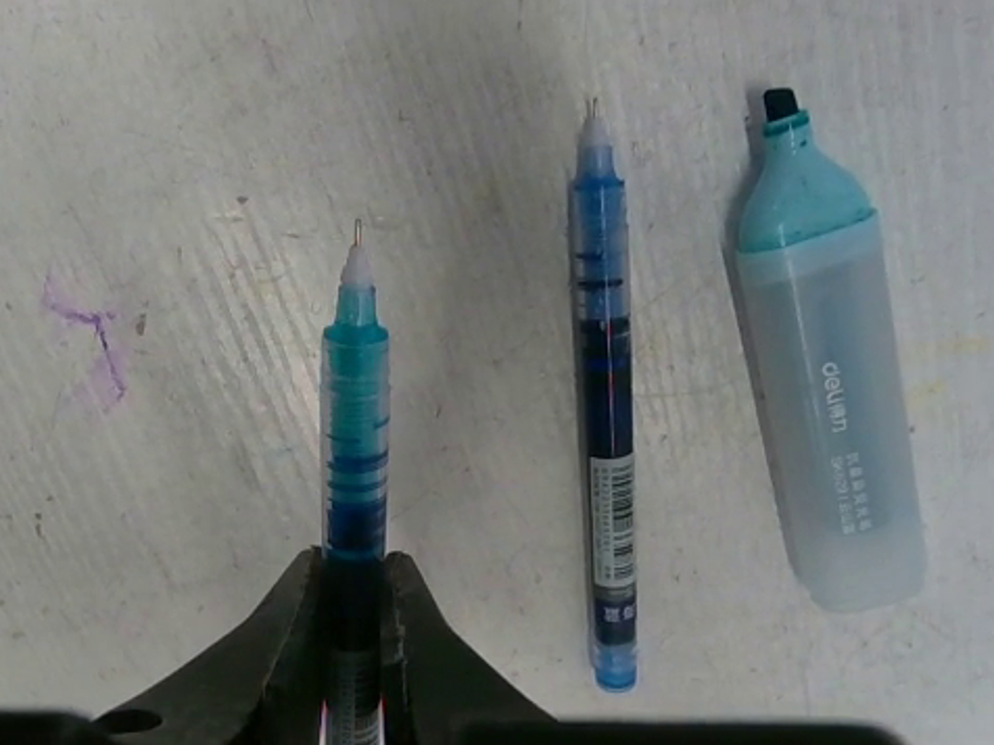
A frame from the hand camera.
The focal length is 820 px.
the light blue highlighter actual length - 4.0 inches
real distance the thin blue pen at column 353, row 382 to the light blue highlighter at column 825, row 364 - 3.5 inches
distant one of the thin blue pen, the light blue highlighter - the light blue highlighter
